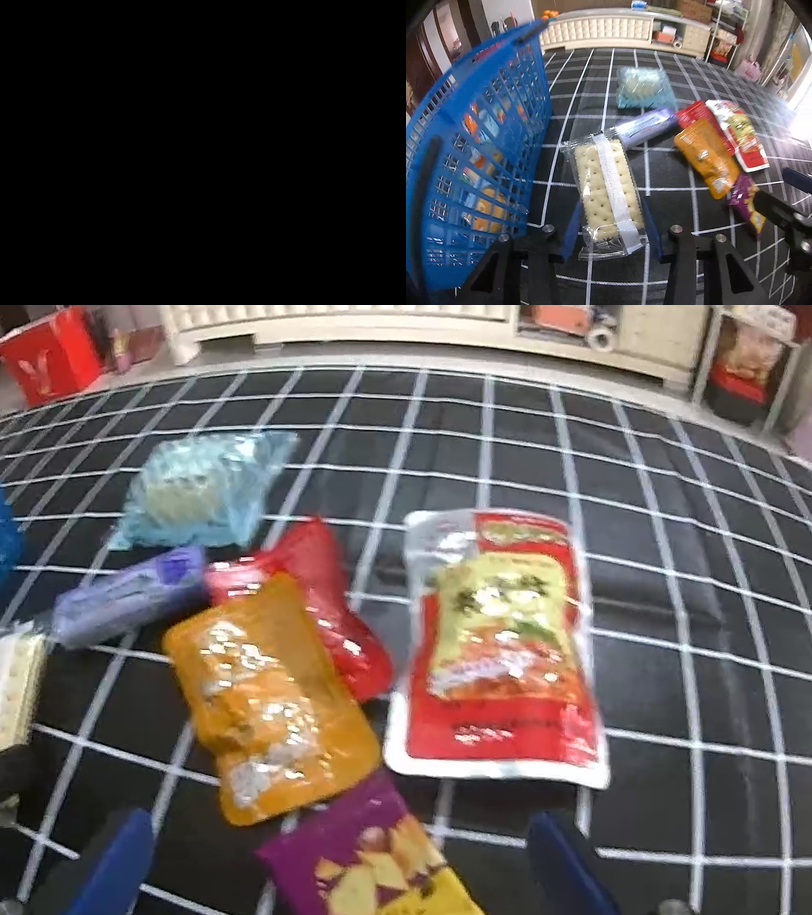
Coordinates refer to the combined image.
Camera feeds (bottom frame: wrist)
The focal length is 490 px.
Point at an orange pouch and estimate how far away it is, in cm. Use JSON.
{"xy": [274, 706], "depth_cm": 17.9}
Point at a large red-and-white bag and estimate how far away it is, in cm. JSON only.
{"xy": [497, 643], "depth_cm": 17.2}
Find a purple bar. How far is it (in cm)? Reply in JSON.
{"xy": [130, 603], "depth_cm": 20.5}
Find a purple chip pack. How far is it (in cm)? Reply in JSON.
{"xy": [385, 906], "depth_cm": 13.8}
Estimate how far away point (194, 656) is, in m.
0.19
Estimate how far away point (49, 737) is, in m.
0.20
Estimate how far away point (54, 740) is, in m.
0.19
